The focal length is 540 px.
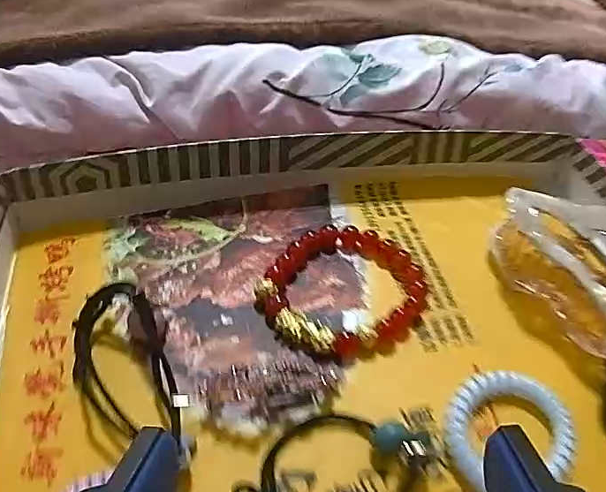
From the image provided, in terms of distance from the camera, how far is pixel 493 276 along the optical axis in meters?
0.25

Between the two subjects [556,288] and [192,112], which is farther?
[192,112]

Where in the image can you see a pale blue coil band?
(508,424)

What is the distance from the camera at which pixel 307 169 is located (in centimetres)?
28.2

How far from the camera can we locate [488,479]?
0.11 meters

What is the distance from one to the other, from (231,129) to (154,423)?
379 millimetres

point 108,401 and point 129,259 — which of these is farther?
point 129,259

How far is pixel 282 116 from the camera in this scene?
1.715ft

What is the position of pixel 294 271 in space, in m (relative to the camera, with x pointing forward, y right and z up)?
(0.242, -0.004, -0.011)

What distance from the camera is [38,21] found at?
0.57 meters

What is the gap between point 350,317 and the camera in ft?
0.74

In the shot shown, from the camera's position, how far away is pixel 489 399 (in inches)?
7.86

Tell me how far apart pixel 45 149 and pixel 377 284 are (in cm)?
41.1

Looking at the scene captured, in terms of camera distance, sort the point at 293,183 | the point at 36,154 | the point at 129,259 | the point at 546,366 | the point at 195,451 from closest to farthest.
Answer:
the point at 195,451 < the point at 546,366 < the point at 129,259 < the point at 293,183 < the point at 36,154

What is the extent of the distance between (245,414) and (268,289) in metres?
0.06

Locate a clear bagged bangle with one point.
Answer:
(575, 274)

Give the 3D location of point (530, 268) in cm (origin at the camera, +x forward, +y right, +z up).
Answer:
(23.4, 10.4, -0.9)

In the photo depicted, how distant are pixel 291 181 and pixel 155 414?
5.65 inches

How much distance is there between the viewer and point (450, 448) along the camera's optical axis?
178 millimetres

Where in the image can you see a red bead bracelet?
[345, 291]
